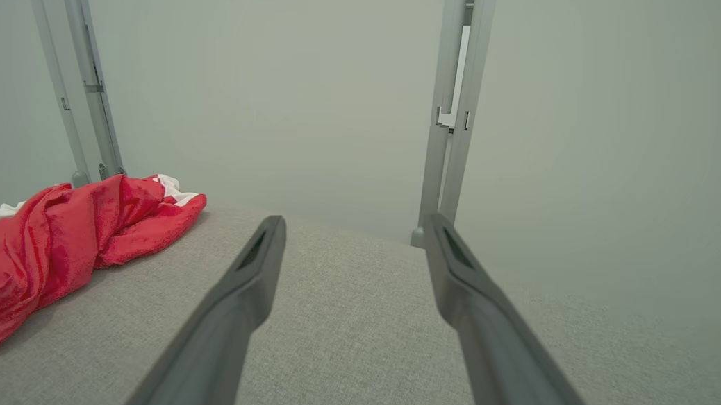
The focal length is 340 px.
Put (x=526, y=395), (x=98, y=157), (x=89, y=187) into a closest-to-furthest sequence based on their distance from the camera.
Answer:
1. (x=526, y=395)
2. (x=89, y=187)
3. (x=98, y=157)

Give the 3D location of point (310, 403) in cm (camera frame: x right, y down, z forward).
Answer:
(-3.4, 13.7, 23.2)

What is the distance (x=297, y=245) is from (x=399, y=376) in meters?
0.214

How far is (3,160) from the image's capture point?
792mm

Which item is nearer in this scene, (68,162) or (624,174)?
(624,174)

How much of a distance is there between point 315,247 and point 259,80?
526mm

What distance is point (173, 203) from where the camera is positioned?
481mm

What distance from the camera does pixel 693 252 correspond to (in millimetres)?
590

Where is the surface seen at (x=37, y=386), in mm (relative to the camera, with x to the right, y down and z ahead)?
(-236, 135, 229)

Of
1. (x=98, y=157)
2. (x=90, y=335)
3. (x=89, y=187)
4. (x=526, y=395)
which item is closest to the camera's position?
(x=526, y=395)

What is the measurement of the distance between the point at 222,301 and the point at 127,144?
120.9 centimetres

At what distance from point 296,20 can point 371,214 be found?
45.4cm

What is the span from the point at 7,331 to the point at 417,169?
2.130 feet

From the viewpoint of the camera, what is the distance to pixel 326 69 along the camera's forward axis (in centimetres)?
71.9

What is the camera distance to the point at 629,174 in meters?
0.584

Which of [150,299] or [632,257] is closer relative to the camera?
[150,299]

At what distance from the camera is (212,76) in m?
0.829

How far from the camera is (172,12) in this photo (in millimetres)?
802

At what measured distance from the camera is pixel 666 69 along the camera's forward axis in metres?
0.517

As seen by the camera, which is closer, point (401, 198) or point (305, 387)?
point (305, 387)

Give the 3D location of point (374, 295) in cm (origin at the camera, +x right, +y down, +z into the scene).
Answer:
(1.3, 9.2, 34.3)

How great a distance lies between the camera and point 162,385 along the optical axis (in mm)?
57

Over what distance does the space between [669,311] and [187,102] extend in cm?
115.8
